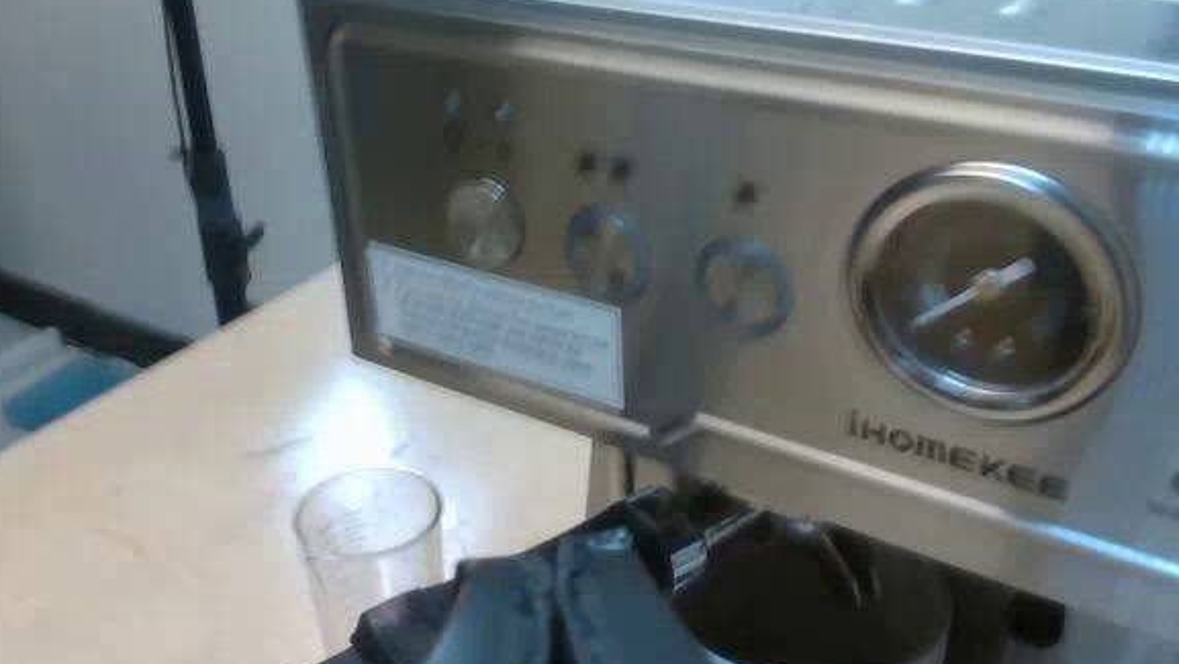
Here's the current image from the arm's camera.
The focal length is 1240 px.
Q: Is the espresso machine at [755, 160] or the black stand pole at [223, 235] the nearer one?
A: The espresso machine is nearer the lens.
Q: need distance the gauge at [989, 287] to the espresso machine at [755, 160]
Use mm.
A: Close to 46 mm.
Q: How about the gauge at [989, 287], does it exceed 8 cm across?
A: No.
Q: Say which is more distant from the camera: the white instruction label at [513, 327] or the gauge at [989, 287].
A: My answer is the white instruction label.
